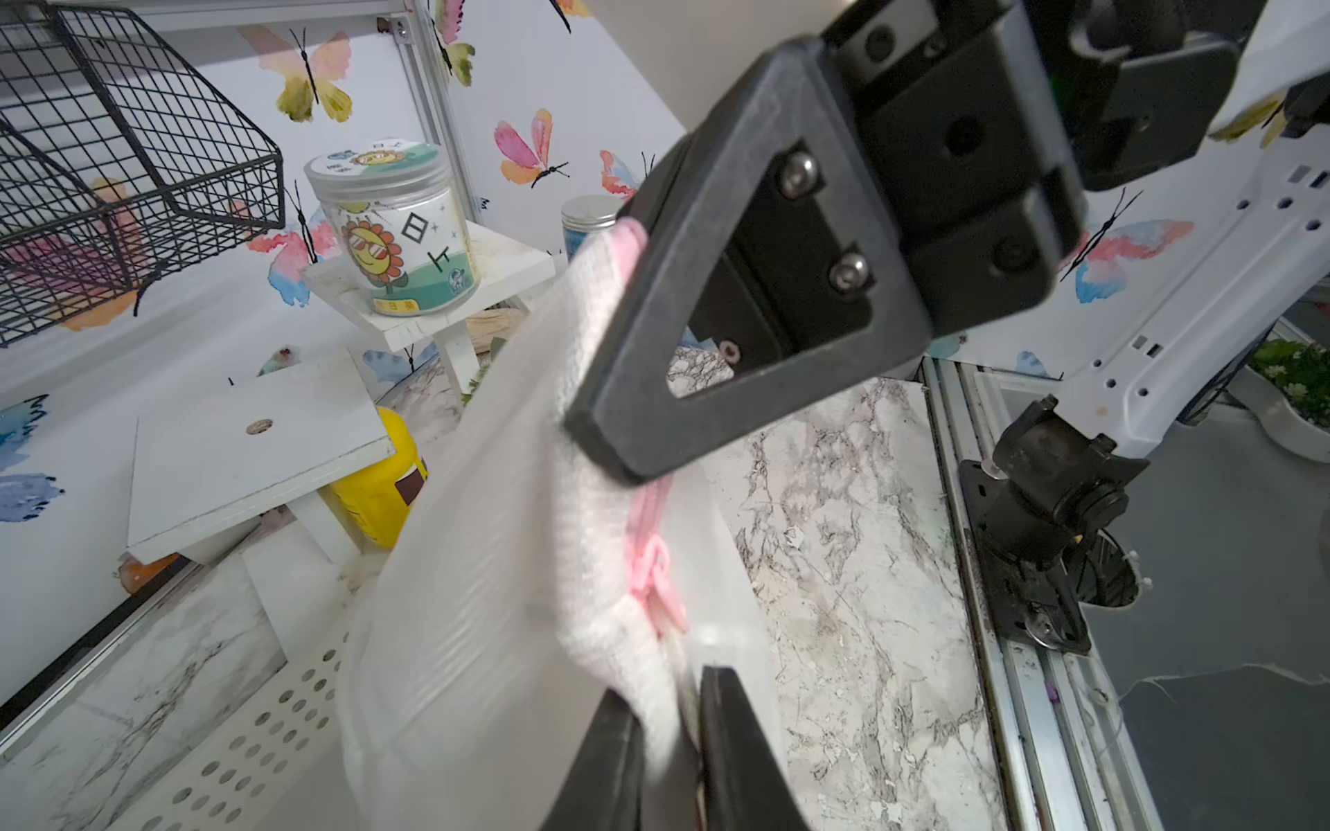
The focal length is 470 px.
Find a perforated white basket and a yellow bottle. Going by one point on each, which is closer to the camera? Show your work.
Perforated white basket: pixel (224, 786), depth ≈ 28.6 cm
Yellow bottle: pixel (376, 494), depth ≈ 40.0 cm
Comparison: 28.6 < 40.0
Closer: perforated white basket
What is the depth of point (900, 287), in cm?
9.3
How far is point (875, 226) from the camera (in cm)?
9.1
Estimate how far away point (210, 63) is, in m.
0.426
